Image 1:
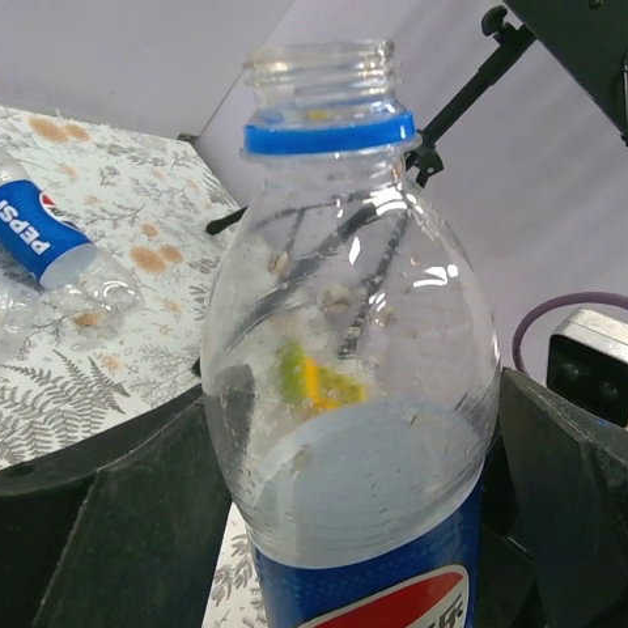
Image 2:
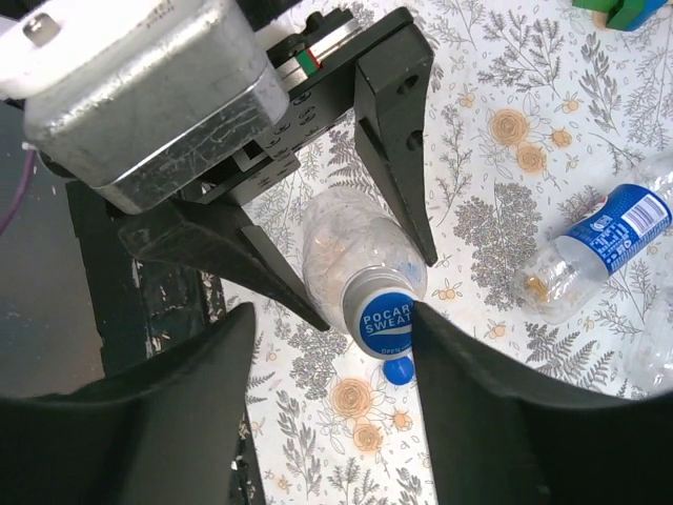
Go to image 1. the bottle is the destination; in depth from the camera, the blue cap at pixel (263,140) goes farther
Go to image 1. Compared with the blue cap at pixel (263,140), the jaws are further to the right in the image.
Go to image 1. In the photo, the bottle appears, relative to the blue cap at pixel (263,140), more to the left.
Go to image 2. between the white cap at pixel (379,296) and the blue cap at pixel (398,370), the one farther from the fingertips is the blue cap.
